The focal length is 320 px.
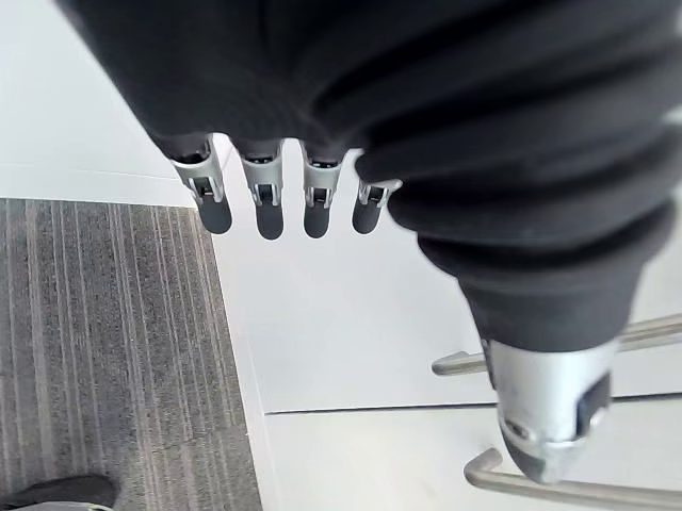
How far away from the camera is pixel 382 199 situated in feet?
0.46

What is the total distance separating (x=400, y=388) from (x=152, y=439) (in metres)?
0.47

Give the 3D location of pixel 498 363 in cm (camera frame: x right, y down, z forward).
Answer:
(3.9, 2.6, 8.5)

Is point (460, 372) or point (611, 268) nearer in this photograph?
point (611, 268)

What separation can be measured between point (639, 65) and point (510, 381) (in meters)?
0.07

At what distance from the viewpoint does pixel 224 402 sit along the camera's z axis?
1.924 ft

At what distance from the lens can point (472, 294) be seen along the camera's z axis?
7.4 centimetres

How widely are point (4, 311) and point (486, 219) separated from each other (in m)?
0.67

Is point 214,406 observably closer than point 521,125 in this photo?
No

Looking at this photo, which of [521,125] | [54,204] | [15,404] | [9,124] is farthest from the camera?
[54,204]

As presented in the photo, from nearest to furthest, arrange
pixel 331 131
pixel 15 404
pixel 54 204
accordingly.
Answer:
pixel 331 131 → pixel 15 404 → pixel 54 204

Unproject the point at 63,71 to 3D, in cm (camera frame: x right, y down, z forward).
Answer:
(-28.5, -19.2, 31.8)

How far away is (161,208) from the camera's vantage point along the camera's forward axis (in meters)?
0.64

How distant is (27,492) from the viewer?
411 millimetres

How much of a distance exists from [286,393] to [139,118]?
0.45m

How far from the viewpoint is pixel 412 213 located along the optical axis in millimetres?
70

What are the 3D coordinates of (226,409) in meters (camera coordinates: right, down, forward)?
(-0.223, 0.262, 0.585)

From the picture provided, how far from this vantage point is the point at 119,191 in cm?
57.0

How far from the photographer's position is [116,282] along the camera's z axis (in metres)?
0.56

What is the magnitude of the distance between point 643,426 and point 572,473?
0.129ft

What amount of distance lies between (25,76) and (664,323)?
51.6 cm

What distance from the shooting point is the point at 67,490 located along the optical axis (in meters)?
0.42

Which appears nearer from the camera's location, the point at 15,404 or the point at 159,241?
the point at 15,404
